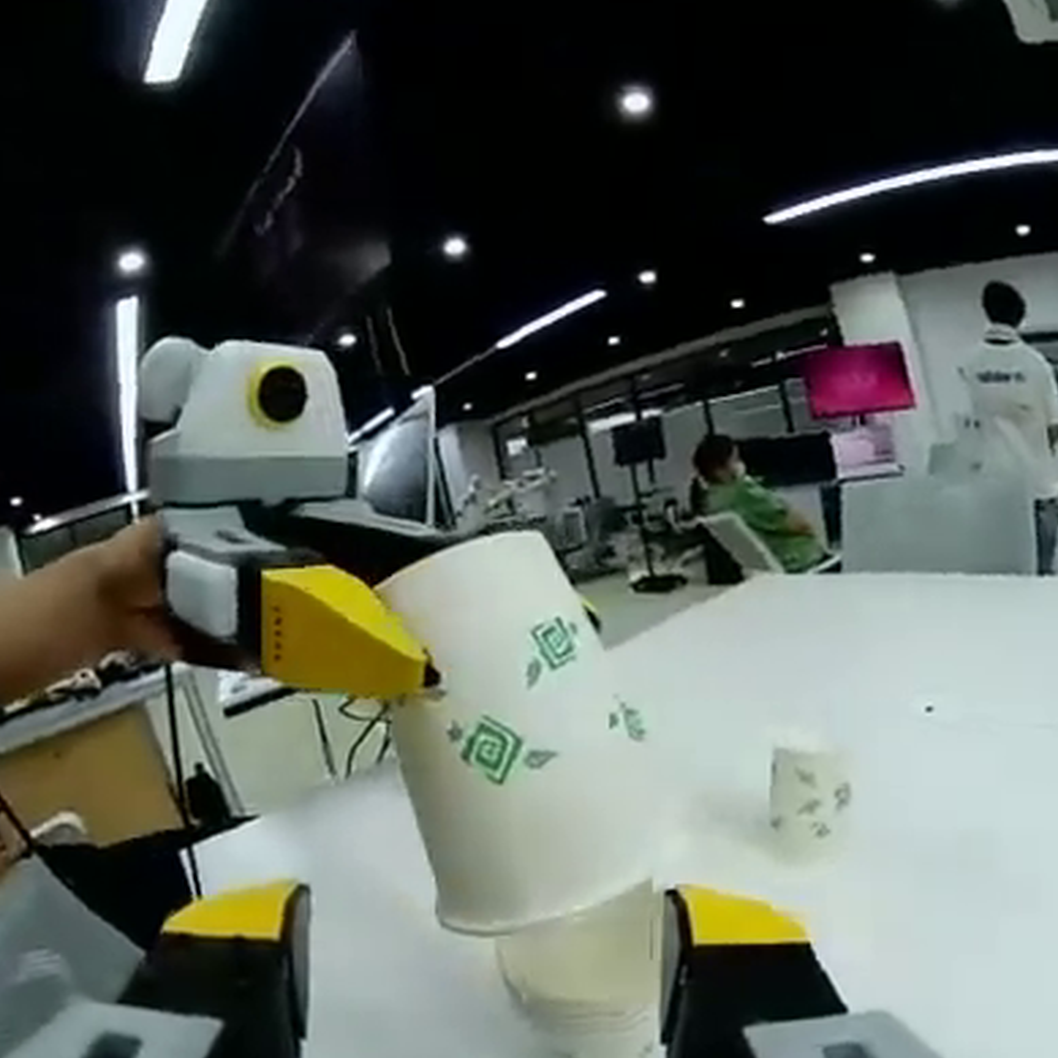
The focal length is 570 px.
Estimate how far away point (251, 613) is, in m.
0.142
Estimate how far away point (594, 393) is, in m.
5.470
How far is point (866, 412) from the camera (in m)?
2.292
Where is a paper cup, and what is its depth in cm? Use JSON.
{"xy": [523, 765], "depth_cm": 11.8}
